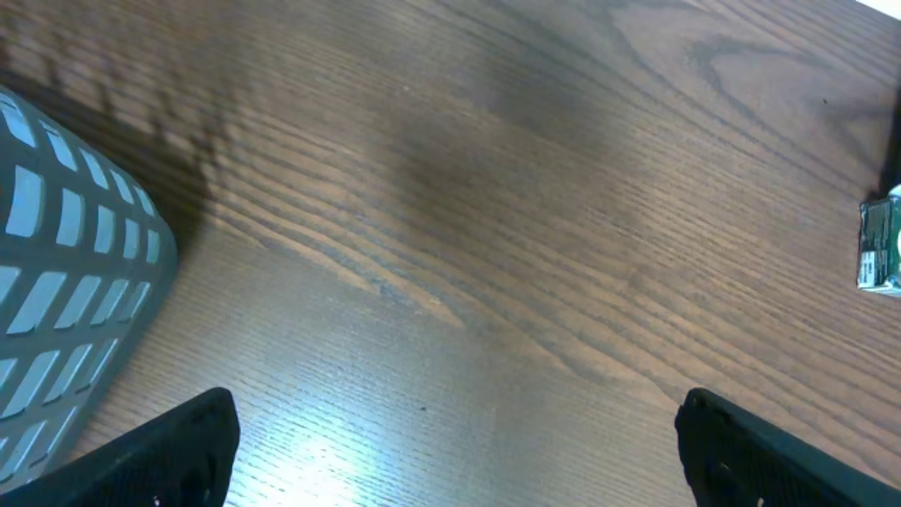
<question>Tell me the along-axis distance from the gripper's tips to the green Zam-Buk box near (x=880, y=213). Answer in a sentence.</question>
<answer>I'd say 23.2 centimetres.</answer>
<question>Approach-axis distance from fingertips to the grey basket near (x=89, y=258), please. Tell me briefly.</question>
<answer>Around 9.4 centimetres forward.</answer>
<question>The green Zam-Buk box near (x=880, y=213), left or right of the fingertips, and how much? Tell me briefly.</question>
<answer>About 30.4 centimetres to the right.</answer>
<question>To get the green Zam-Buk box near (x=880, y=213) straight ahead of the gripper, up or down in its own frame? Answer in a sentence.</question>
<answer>It's down.</answer>
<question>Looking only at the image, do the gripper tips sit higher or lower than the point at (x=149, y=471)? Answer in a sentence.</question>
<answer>The gripper tips are higher in the image.</answer>
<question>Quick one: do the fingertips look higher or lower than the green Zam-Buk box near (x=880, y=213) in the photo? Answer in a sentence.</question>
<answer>In the photo, the fingertips appear lower than the green Zam-Buk box near (x=880, y=213).</answer>
